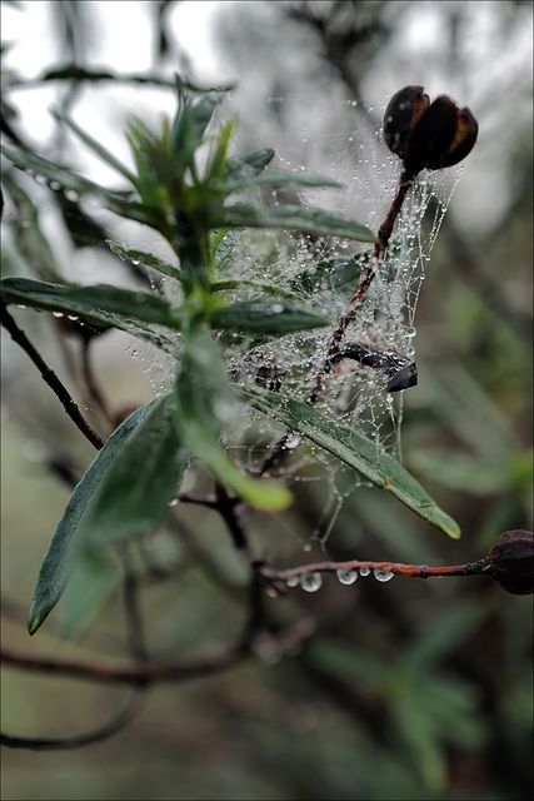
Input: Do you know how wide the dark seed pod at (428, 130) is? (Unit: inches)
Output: 0.4 inches
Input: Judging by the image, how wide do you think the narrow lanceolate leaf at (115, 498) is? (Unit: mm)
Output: 8 millimetres
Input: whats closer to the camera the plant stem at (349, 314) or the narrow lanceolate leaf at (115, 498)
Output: the narrow lanceolate leaf
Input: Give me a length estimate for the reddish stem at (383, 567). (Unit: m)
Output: 0.025 metres
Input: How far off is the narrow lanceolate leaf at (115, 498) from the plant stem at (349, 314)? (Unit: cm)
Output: 3.8 centimetres
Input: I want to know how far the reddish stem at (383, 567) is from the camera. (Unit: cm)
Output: 11.0 centimetres
